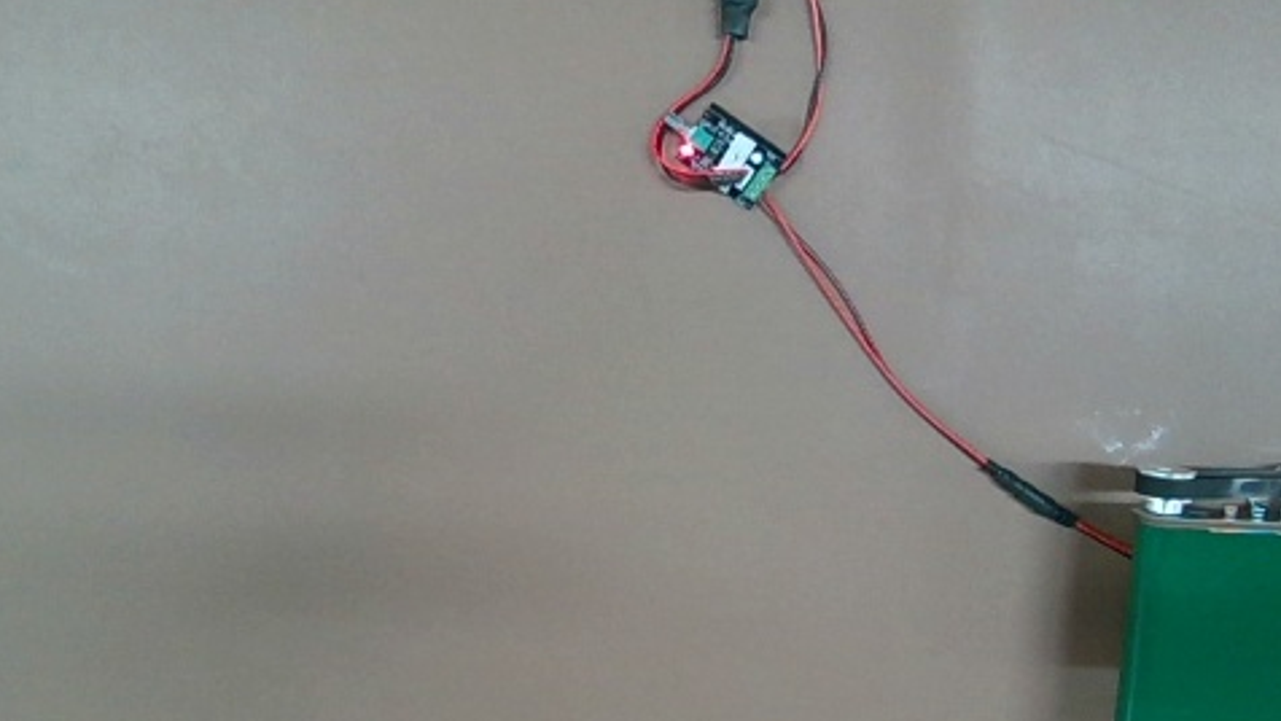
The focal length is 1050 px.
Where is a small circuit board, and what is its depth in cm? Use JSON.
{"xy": [730, 152], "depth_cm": 54.3}
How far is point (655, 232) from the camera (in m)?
0.56
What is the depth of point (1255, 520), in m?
0.52
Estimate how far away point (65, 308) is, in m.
0.57
